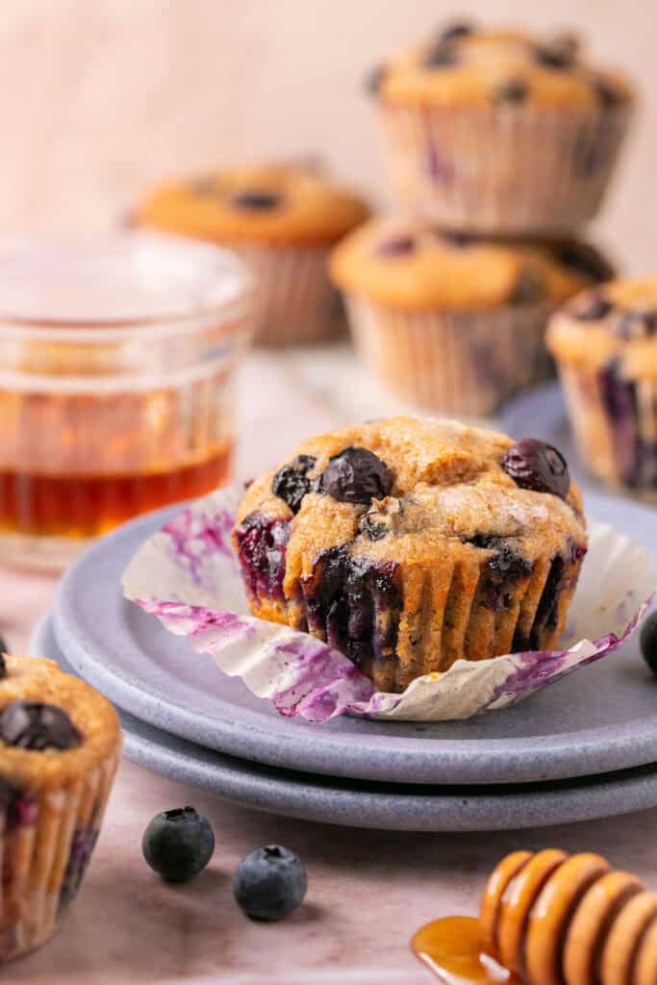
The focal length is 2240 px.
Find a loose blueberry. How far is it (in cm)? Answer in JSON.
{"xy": [178, 845], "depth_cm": 36.6}
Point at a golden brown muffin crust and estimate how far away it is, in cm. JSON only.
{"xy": [457, 268], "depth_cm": 58.0}
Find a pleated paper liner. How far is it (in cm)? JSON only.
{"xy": [453, 354], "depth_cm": 59.2}
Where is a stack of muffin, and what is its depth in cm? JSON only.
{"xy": [480, 213], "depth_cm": 58.5}
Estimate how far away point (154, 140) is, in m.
0.741
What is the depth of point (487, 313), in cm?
57.9
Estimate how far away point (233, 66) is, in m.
0.739
